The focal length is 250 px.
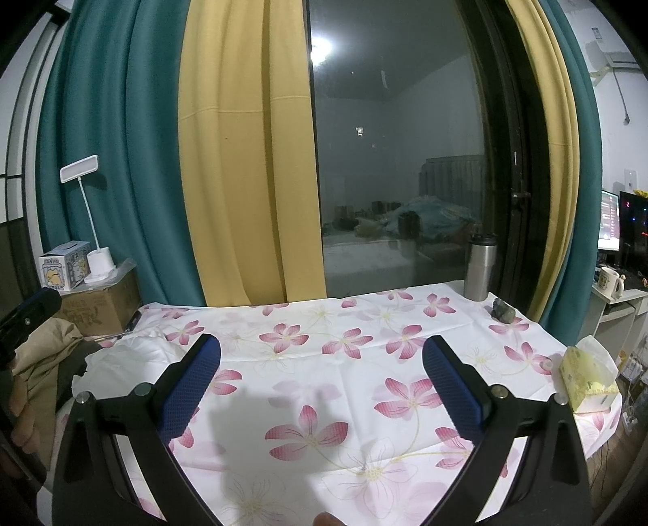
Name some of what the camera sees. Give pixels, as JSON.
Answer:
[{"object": "tan garment", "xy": [45, 356]}]

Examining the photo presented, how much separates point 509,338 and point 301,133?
23.07 inches

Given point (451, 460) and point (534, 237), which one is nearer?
point (451, 460)

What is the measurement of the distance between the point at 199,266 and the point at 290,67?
49.7 centimetres

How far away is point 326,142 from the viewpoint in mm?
697

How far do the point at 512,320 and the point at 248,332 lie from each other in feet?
1.919

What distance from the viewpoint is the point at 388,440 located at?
9.78 inches

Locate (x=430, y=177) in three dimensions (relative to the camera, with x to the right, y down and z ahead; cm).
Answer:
(42.9, -36.0, 87.4)

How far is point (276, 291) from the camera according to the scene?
66.4 centimetres

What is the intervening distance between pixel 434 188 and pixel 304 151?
0.660 meters

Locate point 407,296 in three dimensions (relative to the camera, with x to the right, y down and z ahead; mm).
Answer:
(221, 73, 617)

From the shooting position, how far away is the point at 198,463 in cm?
21.1

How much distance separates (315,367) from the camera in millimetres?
403

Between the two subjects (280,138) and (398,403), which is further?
(280,138)

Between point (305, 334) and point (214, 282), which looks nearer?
point (305, 334)

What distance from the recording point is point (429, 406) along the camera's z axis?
0.290 m

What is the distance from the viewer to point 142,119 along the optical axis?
0.389 meters

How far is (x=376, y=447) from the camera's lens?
0.241 m
